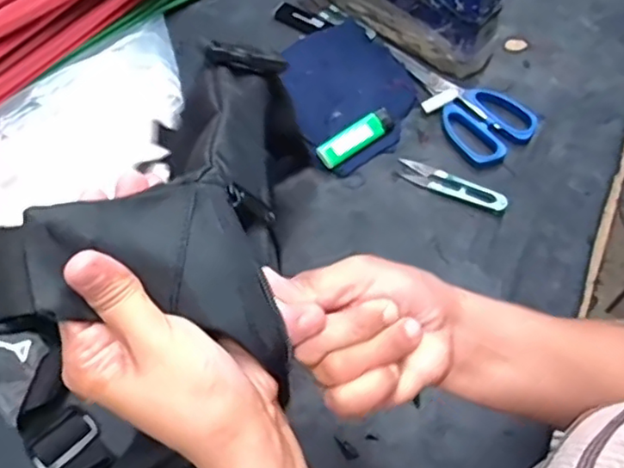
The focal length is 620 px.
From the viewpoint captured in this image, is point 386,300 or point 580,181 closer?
point 386,300

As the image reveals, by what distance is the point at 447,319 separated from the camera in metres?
0.31

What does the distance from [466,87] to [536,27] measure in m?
0.12

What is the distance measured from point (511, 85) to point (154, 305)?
1.661 ft

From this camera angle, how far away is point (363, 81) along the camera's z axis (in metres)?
0.62

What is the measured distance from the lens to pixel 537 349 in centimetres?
33.6

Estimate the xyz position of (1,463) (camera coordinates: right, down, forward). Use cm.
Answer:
(-22.5, 16.6, 44.7)

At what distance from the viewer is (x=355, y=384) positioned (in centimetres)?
27.6

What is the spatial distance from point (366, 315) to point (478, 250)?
0.916 ft

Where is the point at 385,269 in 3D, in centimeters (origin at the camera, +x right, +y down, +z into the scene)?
(3.6, 1.7, 30.0)

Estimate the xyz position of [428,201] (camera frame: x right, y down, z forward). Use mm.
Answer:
(106, -29, 562)

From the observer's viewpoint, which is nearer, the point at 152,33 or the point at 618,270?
the point at 152,33

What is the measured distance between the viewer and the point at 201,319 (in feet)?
0.88

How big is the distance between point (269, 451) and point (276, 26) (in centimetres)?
51.5

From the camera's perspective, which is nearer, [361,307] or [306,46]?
[361,307]

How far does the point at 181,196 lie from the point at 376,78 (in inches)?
15.74

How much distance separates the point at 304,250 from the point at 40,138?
272 mm

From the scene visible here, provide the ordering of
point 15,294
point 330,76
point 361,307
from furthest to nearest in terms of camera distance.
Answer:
point 330,76 > point 361,307 > point 15,294

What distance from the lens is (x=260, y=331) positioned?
0.895ft

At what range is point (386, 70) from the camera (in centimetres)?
63.4

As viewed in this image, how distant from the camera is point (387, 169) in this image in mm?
580

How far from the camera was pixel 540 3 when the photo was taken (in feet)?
2.25

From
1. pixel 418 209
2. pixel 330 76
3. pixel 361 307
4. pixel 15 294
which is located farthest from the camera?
pixel 330 76
